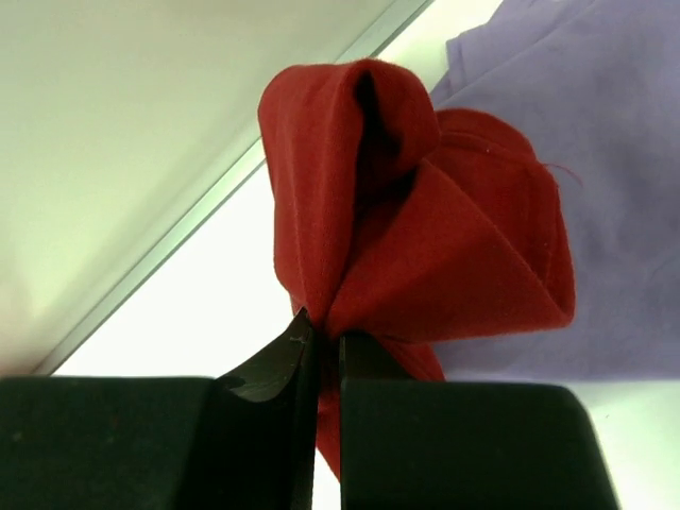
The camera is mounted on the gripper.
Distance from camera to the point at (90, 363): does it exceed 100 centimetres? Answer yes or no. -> No
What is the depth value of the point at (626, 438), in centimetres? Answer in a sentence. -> The camera sees the point at (626, 438) at a depth of 23.4 centimetres.
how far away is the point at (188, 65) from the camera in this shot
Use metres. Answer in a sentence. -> Measured from the camera, the point at (188, 65) is 0.301 metres away.
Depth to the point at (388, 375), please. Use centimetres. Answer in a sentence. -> From where the picture was taken, the point at (388, 375) is about 8.0 centimetres away.
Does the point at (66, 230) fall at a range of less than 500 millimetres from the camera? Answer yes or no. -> Yes
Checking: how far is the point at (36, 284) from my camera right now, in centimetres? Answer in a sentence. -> The point at (36, 284) appears at a camera distance of 44.8 centimetres.
